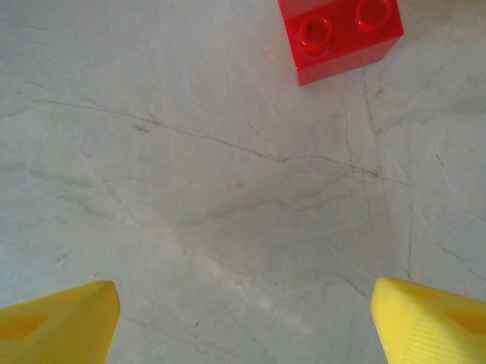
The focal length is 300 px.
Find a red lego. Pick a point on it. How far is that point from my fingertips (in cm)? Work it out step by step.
Where the fingertips would meet: pixel (244, 295), depth ≈ 9.3 cm
Red lego: pixel (338, 36), depth ≈ 8.7 cm
Forward = object depth − fingertip depth = 8.7 − 9.3 = -0.6 cm
Right of the fingertips ≈ 2.7 cm
Down from the fingertips ≈ -7.8 cm
Distance = √(forward² + right² + down²) = √((-0.6)² + 2.7² + (-7.8)²) = 8.3 cm
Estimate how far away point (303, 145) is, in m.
0.12
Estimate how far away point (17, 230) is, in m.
0.16
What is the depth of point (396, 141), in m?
0.11
